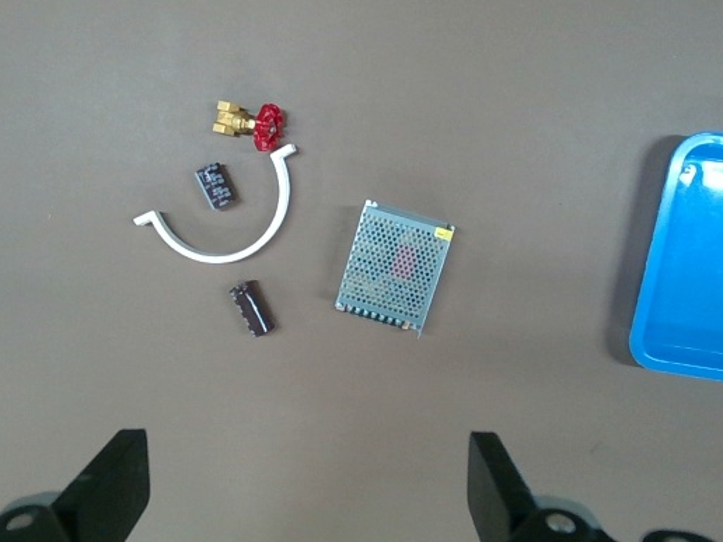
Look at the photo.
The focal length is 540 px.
how far away is the spot at pixel (617, 376) from the camera in this shot -> 65.0 centimetres
depth of the spot at pixel (722, 228) -> 61.8 centimetres
I want to know how far the spot at pixel (506, 254) is from the camera. -> 62.7 centimetres
How far is the spot at pixel (201, 455) from me, looking through this camera? -> 67.0 centimetres
distance camera the spot at pixel (538, 42) -> 58.8 centimetres
In this picture, how far from the camera is the spot at pixel (367, 450)? -> 66.7 centimetres
